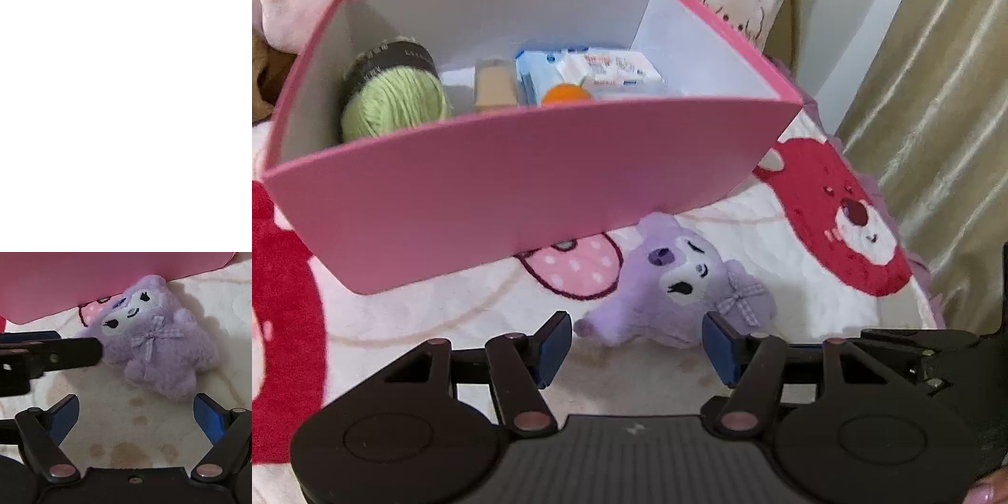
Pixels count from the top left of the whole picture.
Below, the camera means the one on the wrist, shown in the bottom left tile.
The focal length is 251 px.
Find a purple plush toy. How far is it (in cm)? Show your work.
Position in the image: (155, 338)
Edges: (123, 371), (191, 312)
Size in the image = sqrt((191 - 123)^2 + (371 - 312)^2) = 90 px
Real size ≈ 6.1 cm
Distance from the camera = focal length * real size / size in the image = 251 * 6.1 / 90 = 17.0 cm
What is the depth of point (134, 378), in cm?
16.1
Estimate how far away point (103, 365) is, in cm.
20.9
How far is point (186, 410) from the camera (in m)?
0.164
